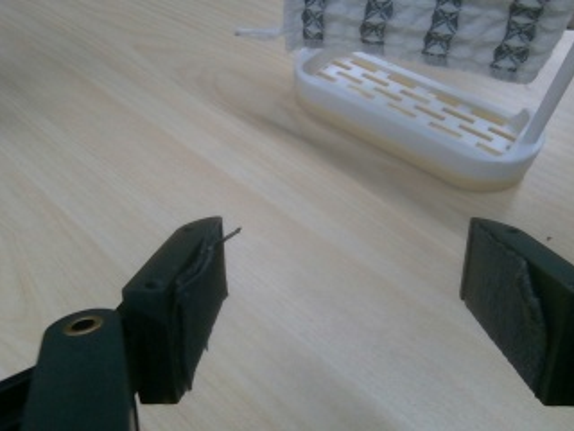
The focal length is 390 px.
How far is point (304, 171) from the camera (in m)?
0.242
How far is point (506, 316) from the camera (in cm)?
8.2
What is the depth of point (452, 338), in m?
0.179
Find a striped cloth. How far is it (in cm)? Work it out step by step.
Location: (492, 38)
Opposite edges: (286, 41), (556, 41)
Size in the image = 556 − 286 = 270 px
Real size ≈ 13.4 cm
Depth = focal length × real size / size in the image = 390 × 13.4 / 270 = 19.4 cm
